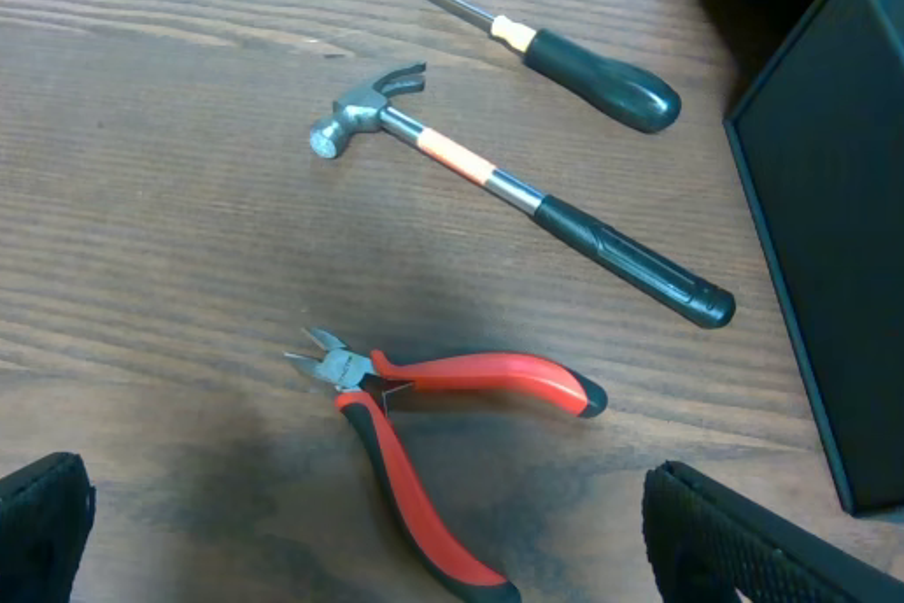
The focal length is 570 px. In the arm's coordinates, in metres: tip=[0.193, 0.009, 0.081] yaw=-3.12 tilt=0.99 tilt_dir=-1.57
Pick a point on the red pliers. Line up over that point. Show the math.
Red pliers: pixel (480, 372)
Spot straight below the gripper: (360, 551)
Gap right in the picture: about 0.039 m
Gap up in the picture: about 0.054 m
Picture right, in the arm's axes = (cos(yaw), sin(yaw)) = (cos(-3.12), sin(-3.12)) = (-1.000, -0.022)
Picture up, in the arm's axes = (-sin(yaw), cos(yaw)) = (0.022, -1.000)
Move = gap right * picture right + gap up * picture up = 0.039 * (-1.000, -0.022) + 0.054 * (0.022, -1.000) = (-0.038, -0.055) m
Goal = tip + move = (0.193, 0.009) + (-0.038, -0.055) = (0.155, -0.046) m
Distance to move = sqrt((-0.038)^2 + (-0.055)^2) = 0.067 m
Lined up already (within 0.02 m)? 0.067 >= 0.02, so no
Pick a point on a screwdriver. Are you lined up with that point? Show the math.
Screwdriver: pixel (629, 93)
Spot straight below the gripper: (360, 551)
Gap right in the picture: about 0.119 m
Gap up in the picture: about 0.188 m
Picture right, in the arm's axes = (cos(yaw), sin(yaw)) = (cos(-3.12), sin(-3.12)) = (-1.000, -0.022)
Picture up, in the arm's axes = (-sin(yaw), cos(yaw)) = (0.022, -1.000)
Move = gap right * picture right + gap up * picture up = 0.119 * (-1.000, -0.022) + 0.188 * (0.022, -1.000) = (-0.115, -0.191) m
Goal = tip + move = (0.193, 0.009) + (-0.115, -0.191) = (0.078, -0.182) m
Distance to move = sqrt((-0.115)^2 + (-0.191)^2) = 0.223 m
Lined up (within 0.02 m)? 0.223 >= 0.02, so no
